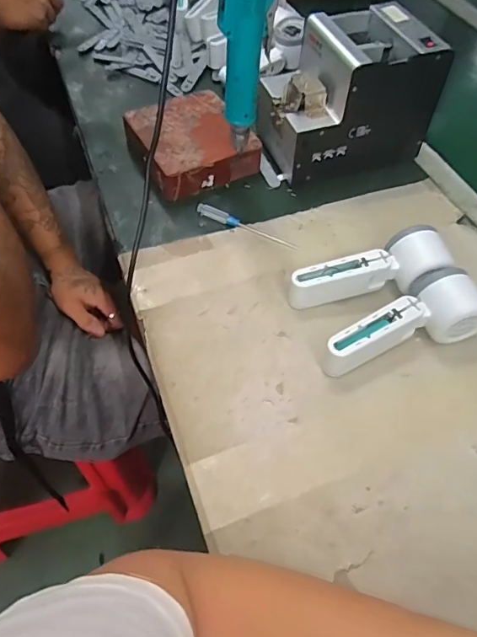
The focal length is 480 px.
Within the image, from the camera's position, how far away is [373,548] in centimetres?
35.8

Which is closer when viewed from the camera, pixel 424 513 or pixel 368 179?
pixel 424 513

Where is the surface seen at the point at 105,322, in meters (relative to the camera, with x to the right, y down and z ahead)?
(-0.188, 0.005, 0.682)

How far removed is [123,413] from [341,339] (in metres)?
0.33

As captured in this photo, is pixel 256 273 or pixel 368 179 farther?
pixel 368 179

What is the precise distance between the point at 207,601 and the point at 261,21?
0.47 meters

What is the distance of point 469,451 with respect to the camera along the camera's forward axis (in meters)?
0.41

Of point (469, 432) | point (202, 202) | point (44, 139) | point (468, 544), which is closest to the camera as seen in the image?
point (468, 544)

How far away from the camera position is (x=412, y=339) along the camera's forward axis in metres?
0.47

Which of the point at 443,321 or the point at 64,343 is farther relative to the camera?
the point at 64,343

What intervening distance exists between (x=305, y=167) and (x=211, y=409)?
0.32 meters

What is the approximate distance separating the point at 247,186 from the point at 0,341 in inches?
13.44

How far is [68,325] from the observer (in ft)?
2.15

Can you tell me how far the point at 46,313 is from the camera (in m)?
0.67

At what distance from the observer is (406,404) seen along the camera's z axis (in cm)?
43.2

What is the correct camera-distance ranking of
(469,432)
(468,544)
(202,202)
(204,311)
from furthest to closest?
1. (202,202)
2. (204,311)
3. (469,432)
4. (468,544)

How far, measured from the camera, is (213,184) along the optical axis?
592 millimetres

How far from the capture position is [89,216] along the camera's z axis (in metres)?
0.76

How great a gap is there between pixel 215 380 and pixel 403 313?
18.4 cm

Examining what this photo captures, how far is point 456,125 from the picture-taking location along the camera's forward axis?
3.361ft

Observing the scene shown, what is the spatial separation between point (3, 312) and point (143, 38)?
1.953 ft

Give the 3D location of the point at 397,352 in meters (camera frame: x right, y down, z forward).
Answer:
(0.153, 0.033, 0.461)

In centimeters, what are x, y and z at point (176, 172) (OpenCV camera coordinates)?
(-7.2, -17.0, 55.9)
